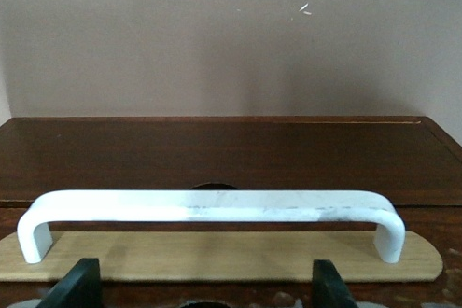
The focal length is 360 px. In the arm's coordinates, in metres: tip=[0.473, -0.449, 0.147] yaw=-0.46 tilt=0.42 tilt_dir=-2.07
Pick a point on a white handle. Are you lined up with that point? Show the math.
White handle: at (63, 204)
Where the gripper would land: (206, 279)
Error right in the image ≈ -0.056 m
Error up in the image ≈ 0.041 m
Image right, in the arm's axes = (cos(yaw), sin(yaw)) = (cos(-0.46), sin(-0.46)) = (0.896, -0.444)
Image up, in the arm's axes = (-sin(yaw), cos(yaw)) = (0.444, 0.896)
Move = error right × image right + error up × image up = -0.056 × (0.896, -0.444) + 0.041 × (0.444, 0.896) = (-0.032, 0.062) m
New position = tip + move = (0.473, -0.449) + (-0.032, 0.062) = (0.441, -0.387) m
Length of the move = √((-0.032)² + 0.062²) = 0.070 m
Lined up (within 0.02 m)? 0.070 ≥ 0.02, so no
